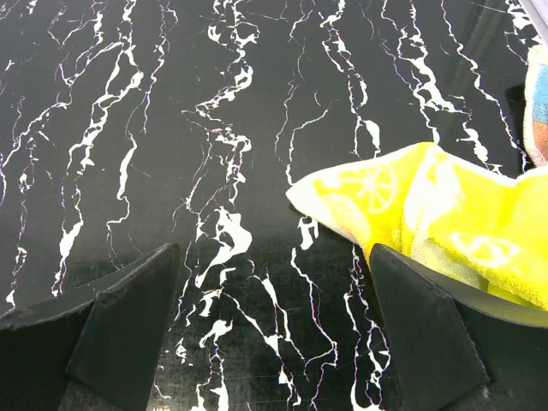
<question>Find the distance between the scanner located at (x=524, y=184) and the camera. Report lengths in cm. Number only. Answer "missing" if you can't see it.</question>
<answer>missing</answer>
<question>If I'm looking through this camera, how far away is the spot at (x=528, y=166) in cm? Number only.</question>
<answer>22.4</answer>
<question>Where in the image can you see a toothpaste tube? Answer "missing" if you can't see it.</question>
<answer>missing</answer>
<question>which one closer to camera, the spot at (x=127, y=41) or the bright yellow towel located at (x=437, y=218)? Answer "missing" if you can't see it.</question>
<answer>bright yellow towel located at (x=437, y=218)</answer>
<question>Guess how far the spot at (x=80, y=179) is from the lens. Report lengths in cm. Number only.</question>
<answer>27.2</answer>
